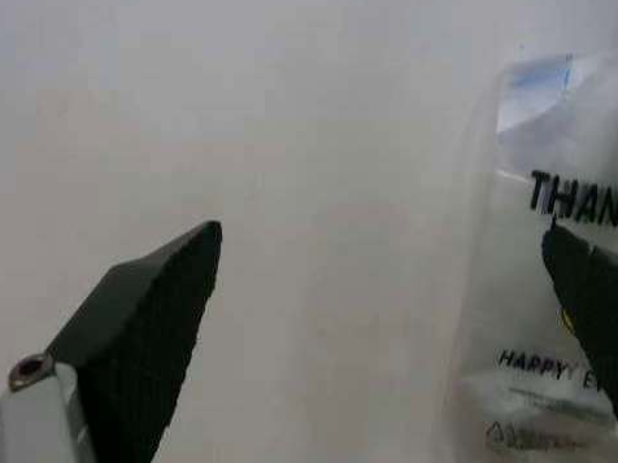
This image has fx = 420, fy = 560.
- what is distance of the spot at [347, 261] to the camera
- 49.0 centimeters
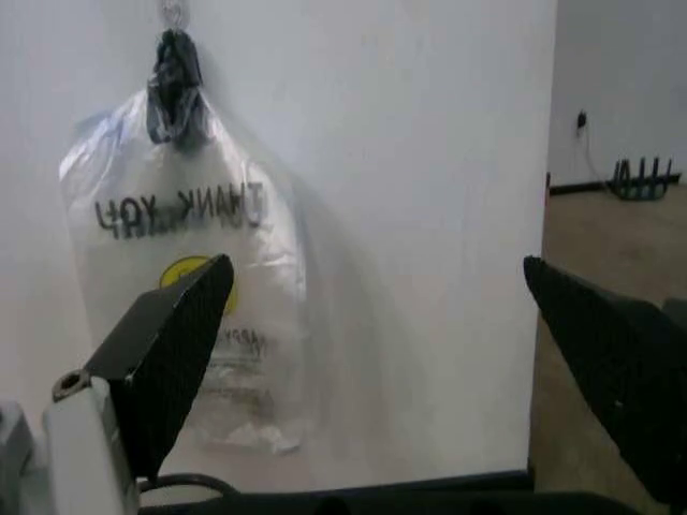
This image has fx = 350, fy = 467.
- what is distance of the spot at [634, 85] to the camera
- 232.5 centimeters
